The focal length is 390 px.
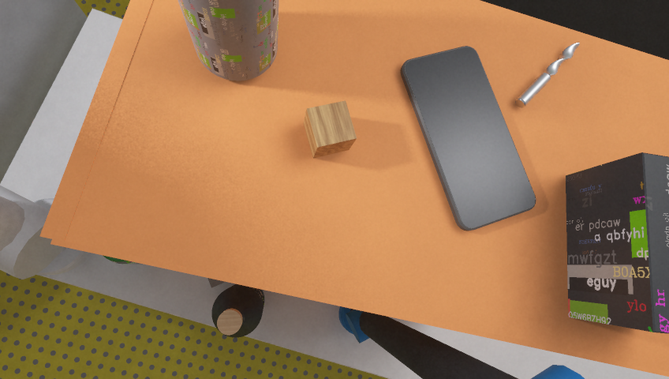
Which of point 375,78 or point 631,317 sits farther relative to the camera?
point 375,78

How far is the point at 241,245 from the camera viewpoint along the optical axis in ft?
0.94

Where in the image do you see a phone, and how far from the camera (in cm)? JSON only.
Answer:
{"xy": [467, 137], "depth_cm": 32.2}

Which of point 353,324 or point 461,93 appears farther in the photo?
point 353,324

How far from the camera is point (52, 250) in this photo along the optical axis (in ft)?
2.10

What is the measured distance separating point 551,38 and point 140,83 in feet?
1.19

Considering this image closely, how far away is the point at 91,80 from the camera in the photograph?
2.656ft

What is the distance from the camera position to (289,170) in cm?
30.2

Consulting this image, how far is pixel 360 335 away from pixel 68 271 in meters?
0.56

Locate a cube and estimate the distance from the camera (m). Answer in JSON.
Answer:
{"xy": [329, 129], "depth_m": 0.282}

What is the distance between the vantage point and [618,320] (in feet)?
0.89

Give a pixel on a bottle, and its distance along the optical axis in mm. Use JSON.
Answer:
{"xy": [240, 309], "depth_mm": 526}

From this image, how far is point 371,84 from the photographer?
1.073ft

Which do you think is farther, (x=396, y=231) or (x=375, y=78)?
(x=375, y=78)

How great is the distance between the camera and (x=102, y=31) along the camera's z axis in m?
0.83

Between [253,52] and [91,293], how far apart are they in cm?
146.7

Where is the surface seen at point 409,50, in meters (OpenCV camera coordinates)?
(0.065, -0.121, 0.339)

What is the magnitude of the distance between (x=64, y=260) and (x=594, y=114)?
833 mm

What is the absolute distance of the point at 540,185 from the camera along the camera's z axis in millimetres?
334

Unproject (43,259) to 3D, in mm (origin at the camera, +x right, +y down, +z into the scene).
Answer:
(-469, 113, 627)
